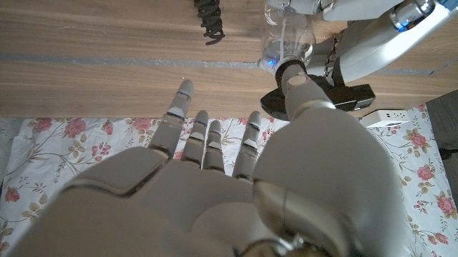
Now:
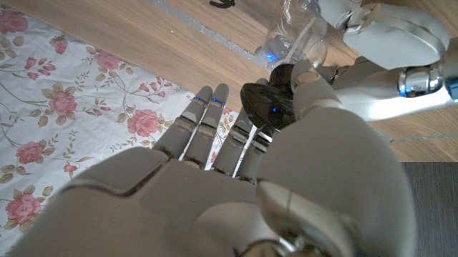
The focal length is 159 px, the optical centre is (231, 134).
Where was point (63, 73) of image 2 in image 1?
[116, 148]
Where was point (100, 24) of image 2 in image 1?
[131, 99]
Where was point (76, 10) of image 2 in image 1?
[114, 97]
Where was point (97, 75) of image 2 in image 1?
[139, 138]
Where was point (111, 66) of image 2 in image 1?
[146, 127]
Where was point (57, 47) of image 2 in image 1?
[107, 130]
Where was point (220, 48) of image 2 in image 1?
[224, 71]
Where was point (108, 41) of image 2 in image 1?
[139, 109]
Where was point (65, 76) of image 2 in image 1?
[118, 149]
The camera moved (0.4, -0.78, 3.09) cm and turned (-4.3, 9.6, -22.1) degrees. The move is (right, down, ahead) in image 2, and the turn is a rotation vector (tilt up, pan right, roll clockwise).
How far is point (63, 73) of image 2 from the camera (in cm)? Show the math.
In image 1: (116, 148)
Lens distortion: small, but non-square pixels can throw off triangulation
Estimated depth ≈ 42.5 cm
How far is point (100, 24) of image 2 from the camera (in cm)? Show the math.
In image 1: (131, 99)
Lens distortion: small, but non-square pixels can throw off triangulation
Estimated depth ≈ 35.2 cm
